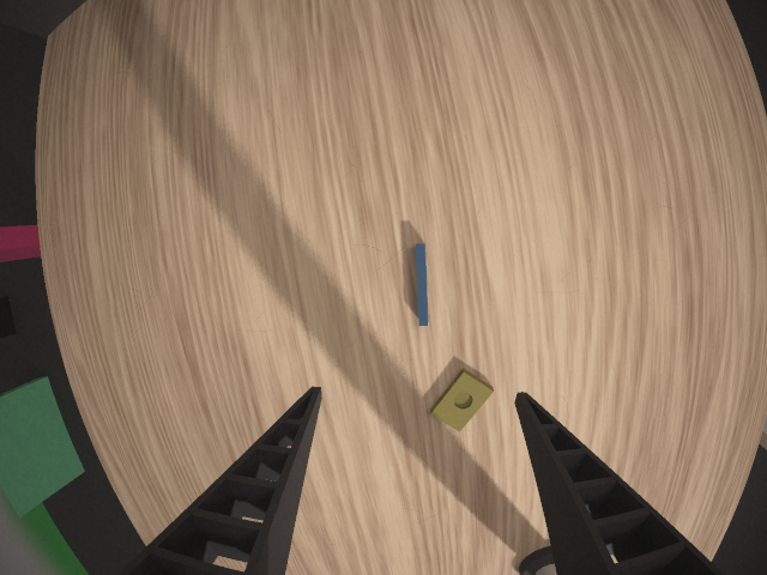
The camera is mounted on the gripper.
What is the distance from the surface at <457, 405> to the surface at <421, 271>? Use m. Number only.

0.152

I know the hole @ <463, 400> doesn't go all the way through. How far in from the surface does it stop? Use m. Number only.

0.004

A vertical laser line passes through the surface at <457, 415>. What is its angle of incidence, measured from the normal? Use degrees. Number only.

1

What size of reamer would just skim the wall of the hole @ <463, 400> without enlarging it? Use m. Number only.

0.020

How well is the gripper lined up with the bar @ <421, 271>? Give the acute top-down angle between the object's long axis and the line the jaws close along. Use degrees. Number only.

85

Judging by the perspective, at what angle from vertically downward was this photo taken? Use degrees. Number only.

13

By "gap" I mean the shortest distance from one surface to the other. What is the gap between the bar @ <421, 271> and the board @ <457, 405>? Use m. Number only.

0.063

